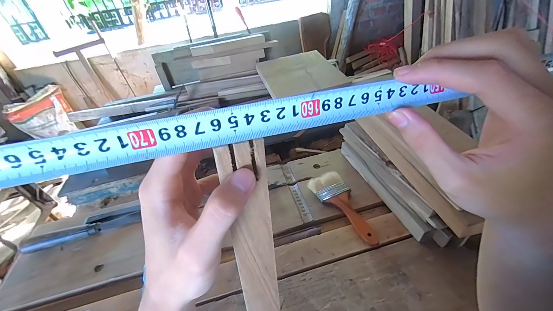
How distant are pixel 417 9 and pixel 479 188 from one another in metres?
2.571

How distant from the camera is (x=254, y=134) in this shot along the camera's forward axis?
14.6 cm

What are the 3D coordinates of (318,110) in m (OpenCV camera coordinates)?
(0.027, -0.029, 0.155)

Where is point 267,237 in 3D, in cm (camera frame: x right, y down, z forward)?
(-0.7, 6.2, 18.1)

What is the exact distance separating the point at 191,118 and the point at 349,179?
49.0 cm

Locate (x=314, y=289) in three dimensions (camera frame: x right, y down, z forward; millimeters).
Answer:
(63, 219, 393)

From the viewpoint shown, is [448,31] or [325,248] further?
[448,31]

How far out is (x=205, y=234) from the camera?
13.2 cm

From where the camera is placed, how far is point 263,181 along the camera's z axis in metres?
0.159

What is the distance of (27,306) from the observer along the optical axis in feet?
1.391

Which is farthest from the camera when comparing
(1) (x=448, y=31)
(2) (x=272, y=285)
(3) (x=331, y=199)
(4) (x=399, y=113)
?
(1) (x=448, y=31)

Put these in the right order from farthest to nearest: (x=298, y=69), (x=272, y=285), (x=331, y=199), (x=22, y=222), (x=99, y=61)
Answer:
(x=99, y=61) → (x=22, y=222) → (x=298, y=69) → (x=331, y=199) → (x=272, y=285)

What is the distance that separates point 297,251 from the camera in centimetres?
44.5

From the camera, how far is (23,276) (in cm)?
46.7

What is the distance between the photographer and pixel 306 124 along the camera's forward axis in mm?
154

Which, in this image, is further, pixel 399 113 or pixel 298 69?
pixel 298 69

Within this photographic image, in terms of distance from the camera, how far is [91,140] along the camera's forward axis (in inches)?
4.93

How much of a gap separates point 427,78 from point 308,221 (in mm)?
399

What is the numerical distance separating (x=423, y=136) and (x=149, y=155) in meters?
0.169

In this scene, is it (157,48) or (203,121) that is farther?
(157,48)

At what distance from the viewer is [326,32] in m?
2.510

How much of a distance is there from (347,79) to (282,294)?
30.55 inches

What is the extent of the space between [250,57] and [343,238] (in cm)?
94.8
